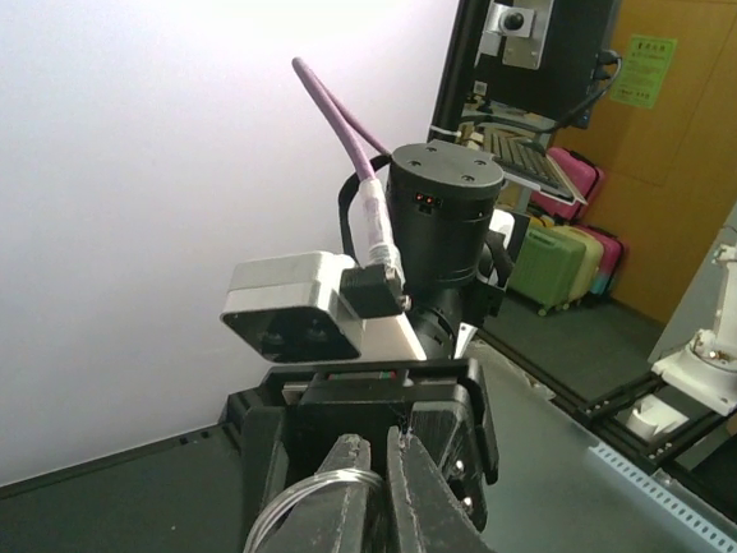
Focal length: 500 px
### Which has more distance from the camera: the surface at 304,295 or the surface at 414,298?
surface at 414,298

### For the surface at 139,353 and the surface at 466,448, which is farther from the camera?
surface at 139,353

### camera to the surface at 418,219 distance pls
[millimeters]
238

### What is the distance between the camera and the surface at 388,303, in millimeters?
171

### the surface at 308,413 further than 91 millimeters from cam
Yes

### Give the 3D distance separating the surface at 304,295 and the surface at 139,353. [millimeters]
547

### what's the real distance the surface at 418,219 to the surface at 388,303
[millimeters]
78

